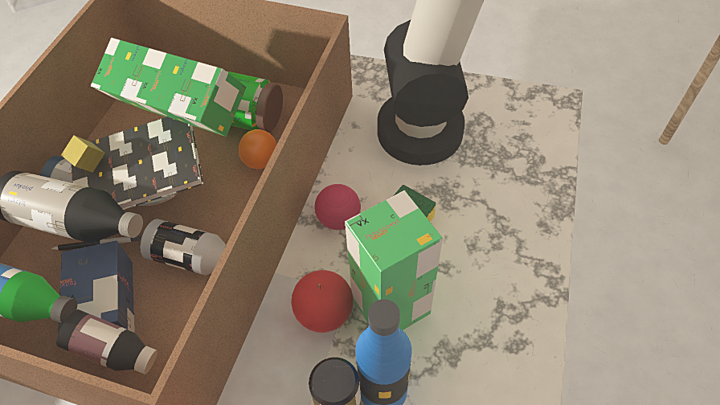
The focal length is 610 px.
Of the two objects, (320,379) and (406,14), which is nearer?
(320,379)

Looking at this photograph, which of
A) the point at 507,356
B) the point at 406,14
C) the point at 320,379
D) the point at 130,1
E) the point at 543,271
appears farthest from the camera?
the point at 406,14

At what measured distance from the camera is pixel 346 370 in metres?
0.637

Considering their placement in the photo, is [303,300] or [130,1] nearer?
[303,300]

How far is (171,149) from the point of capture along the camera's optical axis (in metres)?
0.841

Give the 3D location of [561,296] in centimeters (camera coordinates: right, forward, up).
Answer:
(27.3, 82.3, -12.8)

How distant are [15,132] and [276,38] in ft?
1.333

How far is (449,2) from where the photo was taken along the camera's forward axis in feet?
2.428

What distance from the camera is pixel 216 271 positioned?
0.667 meters

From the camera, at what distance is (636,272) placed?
152.3cm

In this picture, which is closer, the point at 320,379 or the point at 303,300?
the point at 320,379

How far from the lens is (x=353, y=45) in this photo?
2.025m

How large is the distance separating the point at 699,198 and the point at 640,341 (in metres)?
0.477

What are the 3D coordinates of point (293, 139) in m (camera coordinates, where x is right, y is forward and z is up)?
(-0.087, 0.798, 0.083)

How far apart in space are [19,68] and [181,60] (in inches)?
59.62

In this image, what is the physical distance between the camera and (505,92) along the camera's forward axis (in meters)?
1.041

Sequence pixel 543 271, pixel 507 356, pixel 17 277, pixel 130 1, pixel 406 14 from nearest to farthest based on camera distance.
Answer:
pixel 17 277
pixel 507 356
pixel 543 271
pixel 130 1
pixel 406 14

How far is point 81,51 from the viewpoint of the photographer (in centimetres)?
94.1

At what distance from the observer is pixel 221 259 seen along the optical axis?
0.675 meters

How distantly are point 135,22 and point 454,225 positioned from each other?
65.0 cm

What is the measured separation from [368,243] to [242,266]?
17.2 cm

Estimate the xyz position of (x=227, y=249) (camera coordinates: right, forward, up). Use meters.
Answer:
(-0.149, 0.682, -0.053)

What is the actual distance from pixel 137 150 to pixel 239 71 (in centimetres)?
29.0
